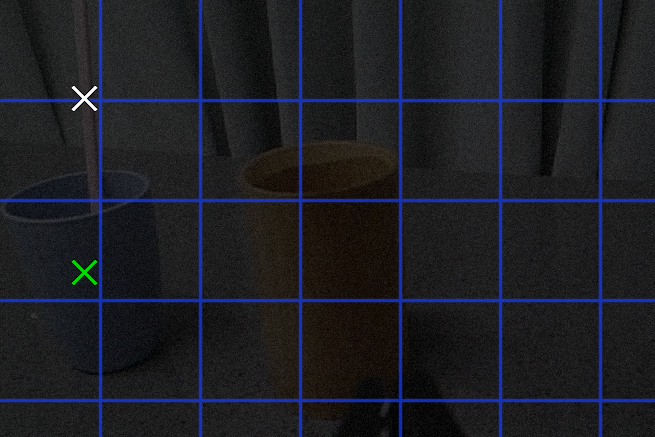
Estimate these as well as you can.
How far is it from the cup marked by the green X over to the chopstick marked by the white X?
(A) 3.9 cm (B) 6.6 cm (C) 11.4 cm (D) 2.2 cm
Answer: C
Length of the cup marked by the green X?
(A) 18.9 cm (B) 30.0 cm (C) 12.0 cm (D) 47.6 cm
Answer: C
